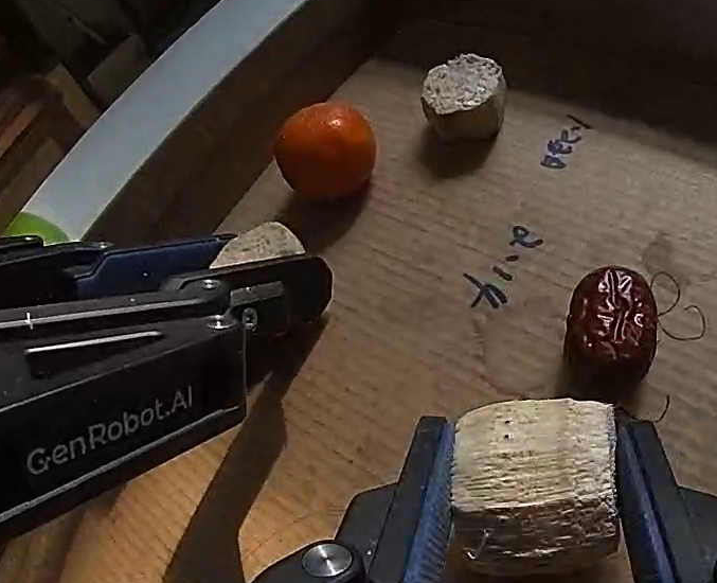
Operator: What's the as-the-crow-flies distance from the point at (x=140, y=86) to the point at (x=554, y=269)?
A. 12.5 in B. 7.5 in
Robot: B
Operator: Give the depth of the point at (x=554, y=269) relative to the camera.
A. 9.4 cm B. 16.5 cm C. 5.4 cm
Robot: B
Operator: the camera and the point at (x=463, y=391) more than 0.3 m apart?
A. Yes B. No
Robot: B
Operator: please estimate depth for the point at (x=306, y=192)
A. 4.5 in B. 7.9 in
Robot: B
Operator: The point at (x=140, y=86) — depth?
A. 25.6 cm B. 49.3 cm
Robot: A
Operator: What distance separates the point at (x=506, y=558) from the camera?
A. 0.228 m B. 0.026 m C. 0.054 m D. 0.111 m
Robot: D
